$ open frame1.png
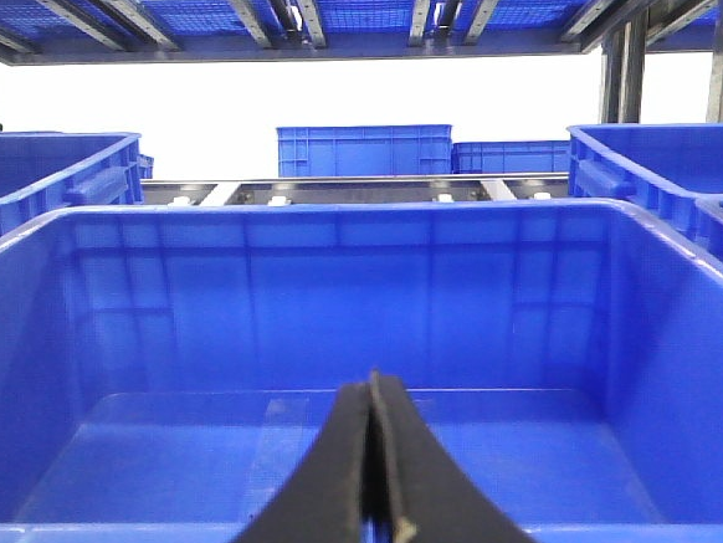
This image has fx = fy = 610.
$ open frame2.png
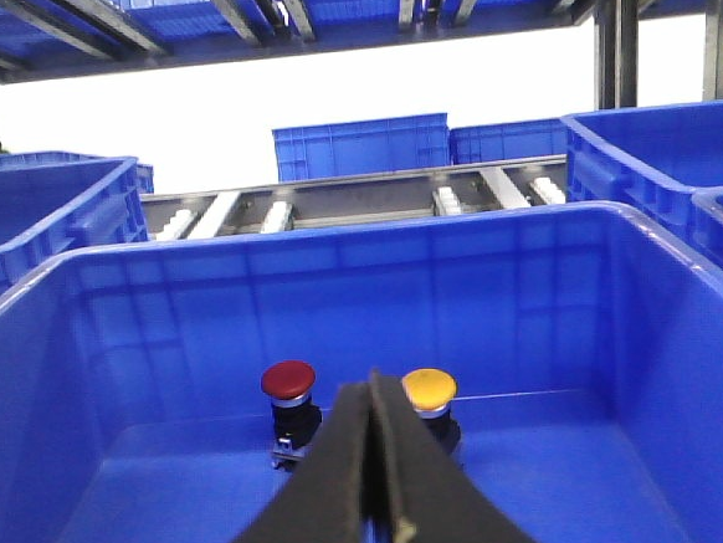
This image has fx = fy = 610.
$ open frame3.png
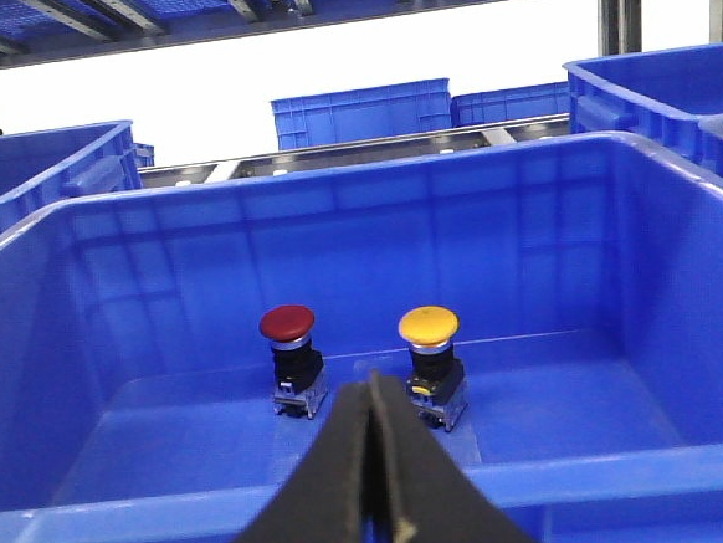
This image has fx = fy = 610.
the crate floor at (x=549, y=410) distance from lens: 42.8 cm
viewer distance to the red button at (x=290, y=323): 42.5 cm
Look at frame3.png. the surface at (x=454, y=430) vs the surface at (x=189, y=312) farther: the surface at (x=189, y=312)
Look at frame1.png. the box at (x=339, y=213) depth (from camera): 45.1 cm
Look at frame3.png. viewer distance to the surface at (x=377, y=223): 45.8 cm
